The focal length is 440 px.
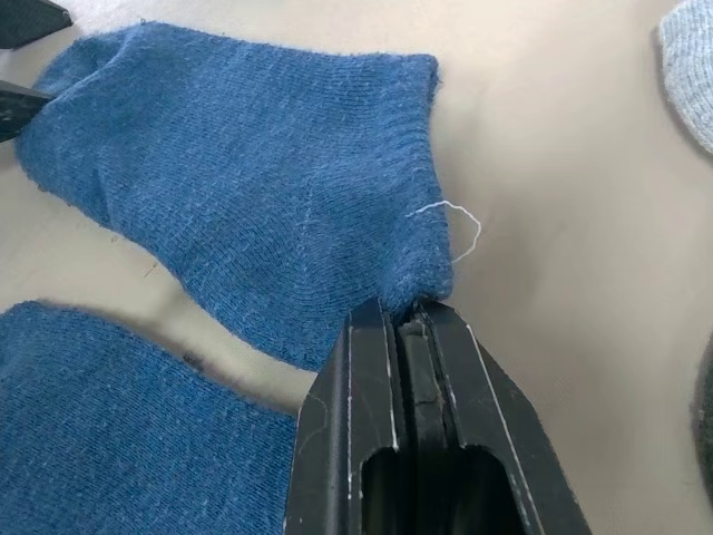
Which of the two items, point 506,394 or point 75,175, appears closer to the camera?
point 506,394

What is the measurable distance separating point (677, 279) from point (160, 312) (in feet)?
0.447

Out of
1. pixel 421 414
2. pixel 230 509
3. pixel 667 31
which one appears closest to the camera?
pixel 421 414

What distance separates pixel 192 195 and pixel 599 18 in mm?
129

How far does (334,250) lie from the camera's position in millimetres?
103

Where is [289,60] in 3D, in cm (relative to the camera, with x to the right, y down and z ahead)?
(-1.9, -6.3, 13.3)

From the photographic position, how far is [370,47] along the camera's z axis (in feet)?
0.485

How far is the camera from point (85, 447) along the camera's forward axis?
100 mm

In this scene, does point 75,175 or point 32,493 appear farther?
point 75,175

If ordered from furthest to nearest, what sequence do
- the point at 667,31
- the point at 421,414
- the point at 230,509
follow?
the point at 667,31
the point at 230,509
the point at 421,414

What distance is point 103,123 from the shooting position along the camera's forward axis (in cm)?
13.5

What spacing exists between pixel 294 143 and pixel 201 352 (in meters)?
0.061

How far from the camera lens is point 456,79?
133mm

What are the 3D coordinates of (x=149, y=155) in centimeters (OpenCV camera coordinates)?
(-5.9, -3.3, 12.9)

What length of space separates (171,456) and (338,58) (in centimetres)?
11.3

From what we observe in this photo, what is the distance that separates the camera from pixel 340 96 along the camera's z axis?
0.122 m

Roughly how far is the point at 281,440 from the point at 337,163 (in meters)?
0.067

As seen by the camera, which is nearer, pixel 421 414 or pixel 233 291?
pixel 421 414

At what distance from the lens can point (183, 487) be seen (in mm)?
92

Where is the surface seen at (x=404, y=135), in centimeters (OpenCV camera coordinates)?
(1.3, -3.2, 10.9)

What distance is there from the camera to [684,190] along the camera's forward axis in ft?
0.344

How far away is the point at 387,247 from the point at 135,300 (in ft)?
0.286

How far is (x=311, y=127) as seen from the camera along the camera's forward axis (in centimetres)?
12.0
